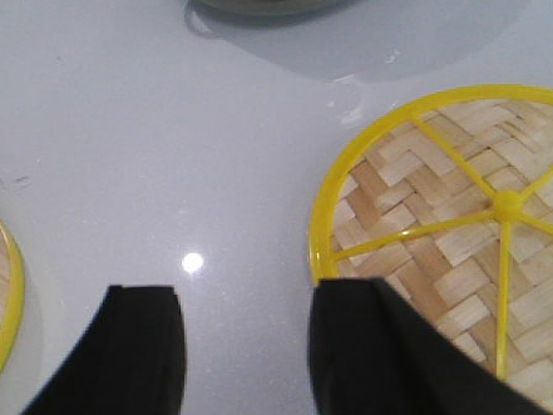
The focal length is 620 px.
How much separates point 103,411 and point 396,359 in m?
0.040

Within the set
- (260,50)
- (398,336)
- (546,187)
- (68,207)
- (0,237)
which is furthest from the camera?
(260,50)

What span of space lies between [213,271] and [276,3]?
21.8 centimetres

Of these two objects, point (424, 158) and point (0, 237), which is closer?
point (424, 158)

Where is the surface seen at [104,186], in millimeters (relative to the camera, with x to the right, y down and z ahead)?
(-130, -16, 460)

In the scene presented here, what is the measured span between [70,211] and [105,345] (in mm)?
390

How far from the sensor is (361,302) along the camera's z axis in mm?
102

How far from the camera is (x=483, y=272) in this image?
1.103 ft

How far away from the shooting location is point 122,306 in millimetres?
96

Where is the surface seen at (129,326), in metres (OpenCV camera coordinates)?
(-0.021, 0.017, 0.091)

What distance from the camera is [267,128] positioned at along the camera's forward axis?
0.460 m

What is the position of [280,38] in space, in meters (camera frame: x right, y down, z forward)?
(0.003, -0.141, 0.508)

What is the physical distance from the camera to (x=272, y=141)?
1.485 feet

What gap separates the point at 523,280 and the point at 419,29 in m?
0.233

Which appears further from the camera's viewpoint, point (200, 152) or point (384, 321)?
point (200, 152)

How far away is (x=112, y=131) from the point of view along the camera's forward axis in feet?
1.604

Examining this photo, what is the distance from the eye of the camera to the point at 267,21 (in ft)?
1.713

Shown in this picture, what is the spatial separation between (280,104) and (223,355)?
195 mm

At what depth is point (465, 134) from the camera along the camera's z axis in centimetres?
38.7

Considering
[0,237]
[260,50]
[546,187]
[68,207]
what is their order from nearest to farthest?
1. [546,187]
2. [0,237]
3. [68,207]
4. [260,50]

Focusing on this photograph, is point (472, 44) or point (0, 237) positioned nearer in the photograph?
point (0, 237)

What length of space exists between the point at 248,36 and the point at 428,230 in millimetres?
250

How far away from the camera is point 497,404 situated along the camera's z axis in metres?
0.074
